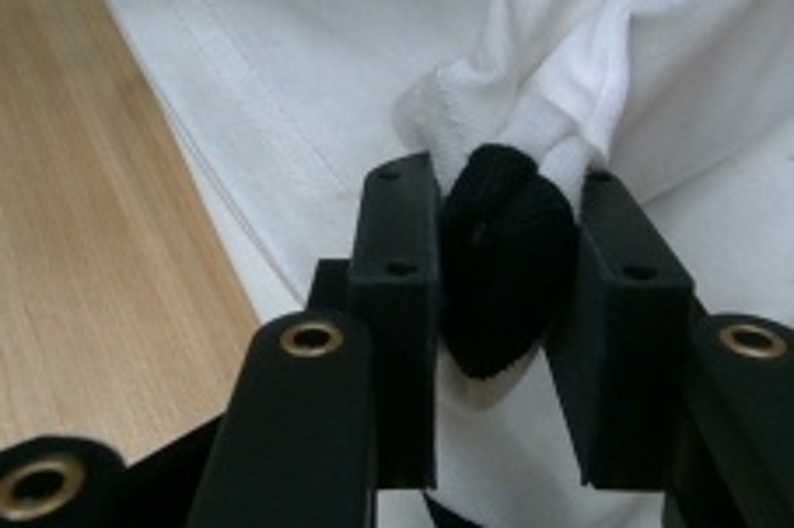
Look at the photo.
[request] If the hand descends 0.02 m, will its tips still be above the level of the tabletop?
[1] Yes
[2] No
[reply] [1] Yes
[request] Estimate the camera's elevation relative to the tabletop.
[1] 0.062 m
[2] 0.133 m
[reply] [2] 0.133 m
